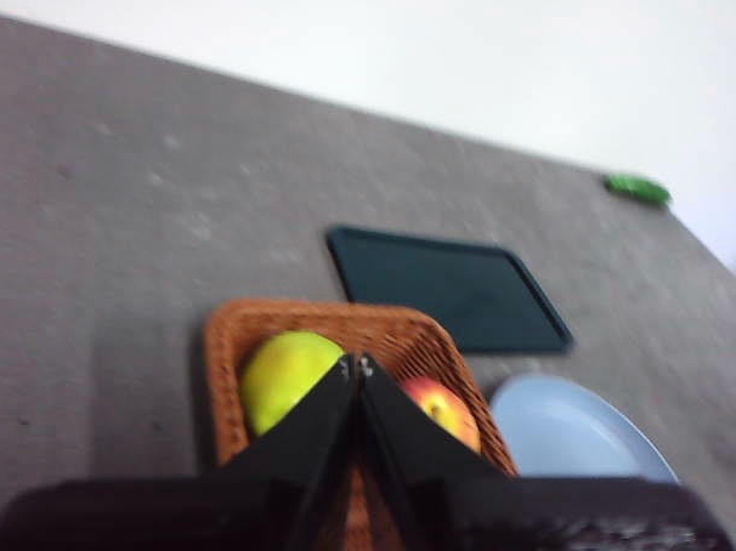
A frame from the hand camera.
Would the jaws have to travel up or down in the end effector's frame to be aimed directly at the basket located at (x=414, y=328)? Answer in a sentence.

For pointing at the basket located at (x=414, y=328), the required vertical shift in the gripper's frame is down.

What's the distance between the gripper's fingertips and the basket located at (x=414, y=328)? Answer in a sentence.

The fingertips are 12.3 inches from the basket located at (x=414, y=328).

